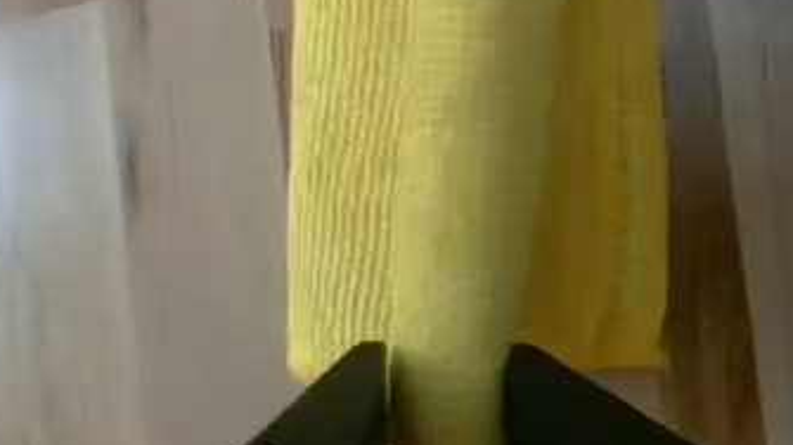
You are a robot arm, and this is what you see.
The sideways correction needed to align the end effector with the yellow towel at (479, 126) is 0.002 meters right.
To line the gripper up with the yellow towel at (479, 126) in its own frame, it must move 0.036 meters up.
